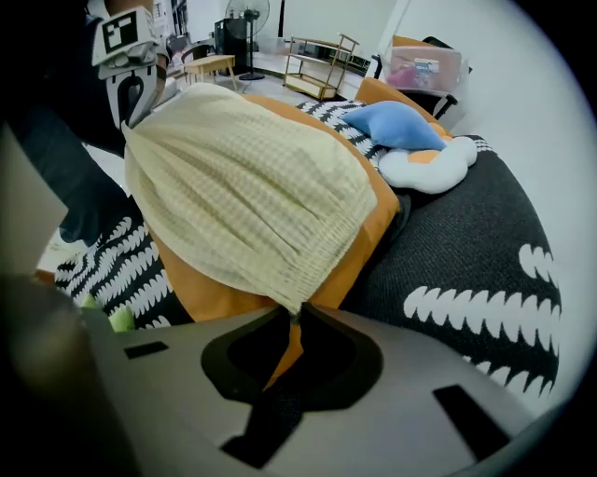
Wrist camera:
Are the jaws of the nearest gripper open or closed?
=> Closed, or nearly so
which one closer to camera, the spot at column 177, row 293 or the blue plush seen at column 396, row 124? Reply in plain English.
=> The spot at column 177, row 293, I think.
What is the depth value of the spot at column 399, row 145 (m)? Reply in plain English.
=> I'd say 0.336 m.
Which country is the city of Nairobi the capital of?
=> Nairobi is the capital of Kenya.
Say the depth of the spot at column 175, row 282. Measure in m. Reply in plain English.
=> The depth is 0.114 m.
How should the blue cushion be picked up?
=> Grasp it gently by an edge
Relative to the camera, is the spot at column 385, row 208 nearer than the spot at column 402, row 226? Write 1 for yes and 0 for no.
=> 1
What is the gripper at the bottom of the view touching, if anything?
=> It is pinching a corner of the pale yellow cloth.
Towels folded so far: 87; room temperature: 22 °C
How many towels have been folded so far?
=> 87 towels
